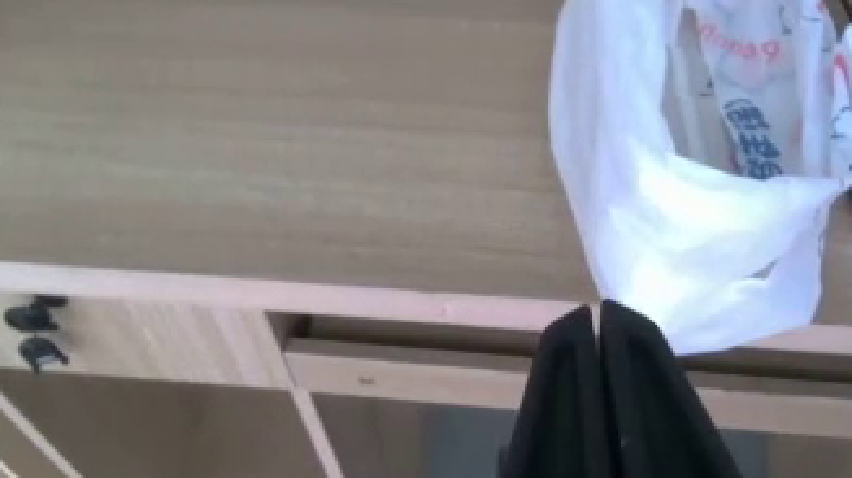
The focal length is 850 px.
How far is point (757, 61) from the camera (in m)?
0.611
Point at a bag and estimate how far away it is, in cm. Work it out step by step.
Pixel: (700, 110)
Edges: (554, 142), (845, 76)
Size in the image = √((845 - 554)² + (142 - 76)²) = 298 px
Physical size ≈ 19.6 cm
Depth = focal length × physical size / size in the image = 850 × 19.6 / 298 = 55.9 cm
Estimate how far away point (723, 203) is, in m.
0.406
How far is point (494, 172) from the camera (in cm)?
56.8
